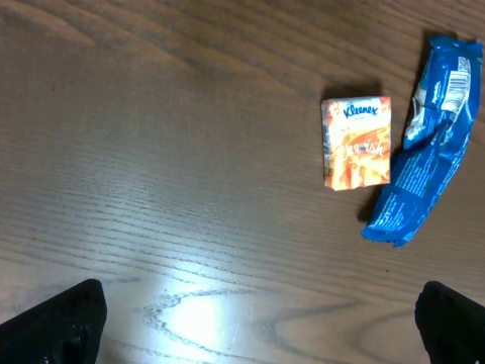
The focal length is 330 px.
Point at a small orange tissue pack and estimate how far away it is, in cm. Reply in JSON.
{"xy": [356, 117], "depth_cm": 26.1}
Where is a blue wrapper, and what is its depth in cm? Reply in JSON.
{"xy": [449, 91], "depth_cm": 27.2}
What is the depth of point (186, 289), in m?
0.297
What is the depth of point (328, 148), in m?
0.269
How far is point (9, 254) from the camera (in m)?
0.259
